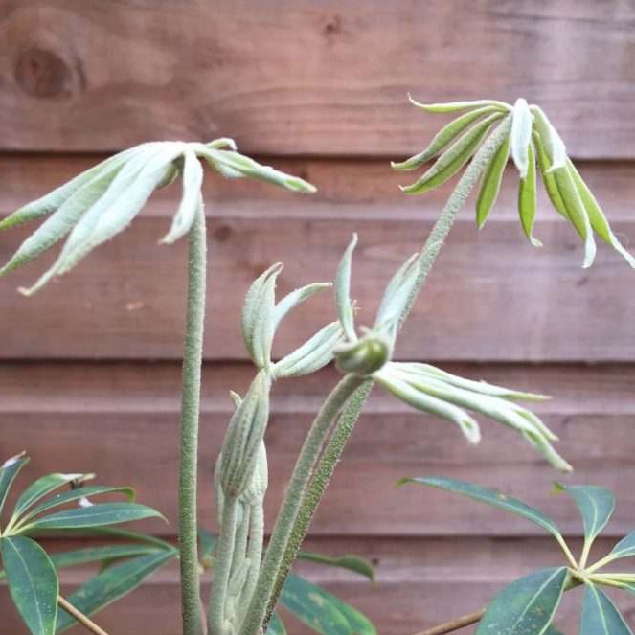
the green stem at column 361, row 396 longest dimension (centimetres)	21.4
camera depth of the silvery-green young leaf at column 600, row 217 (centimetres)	35.9
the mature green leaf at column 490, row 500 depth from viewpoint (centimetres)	40.1
